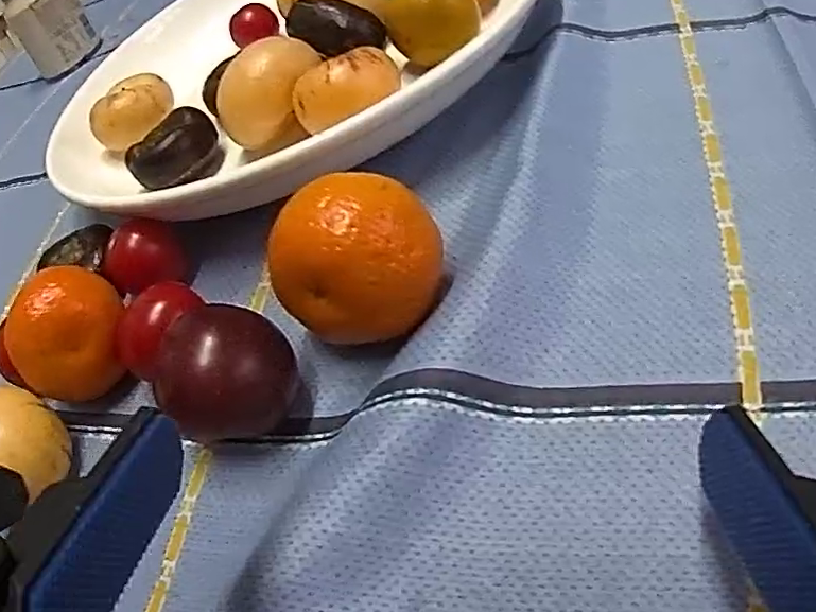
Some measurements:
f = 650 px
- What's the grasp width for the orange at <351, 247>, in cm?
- Roughly 4.7 centimeters.
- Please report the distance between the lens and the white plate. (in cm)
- Roughly 36.5 centimeters.
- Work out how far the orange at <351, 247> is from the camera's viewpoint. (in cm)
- Roughly 16.2 centimeters.
